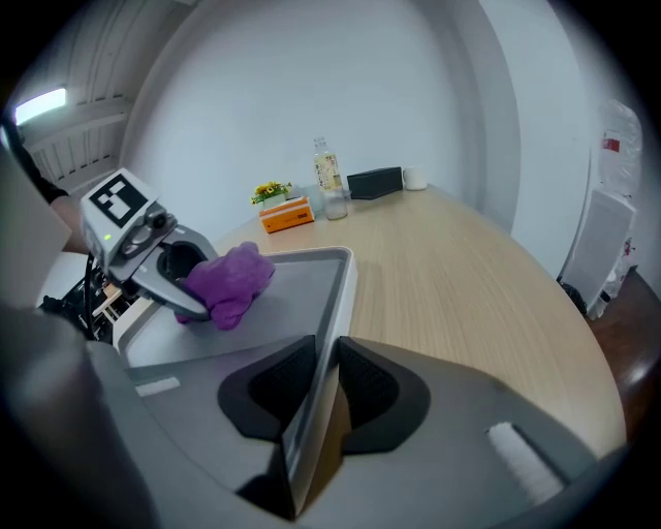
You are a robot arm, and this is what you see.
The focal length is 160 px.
How far back from the lens is point <358, 267> in mm? Return JSON. -> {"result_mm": 215}
point <216, 289> vs point <239, 127>, which is further away
Return JSON. -> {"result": "point <239, 127>"}
Is point <301, 200> further away from the camera than point <363, 271>? Return JSON. -> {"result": true}
depth of point <300, 289>
Report lengths in mm. Return JSON. -> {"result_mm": 177}
